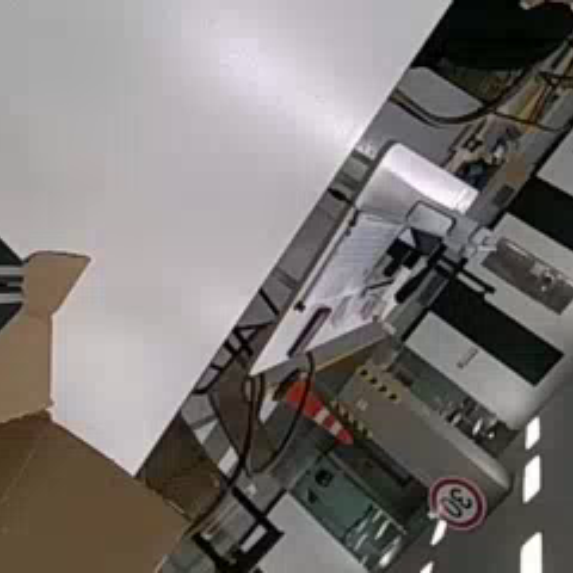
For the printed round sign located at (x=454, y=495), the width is 44.0cm.
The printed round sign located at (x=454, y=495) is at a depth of 441.0cm.
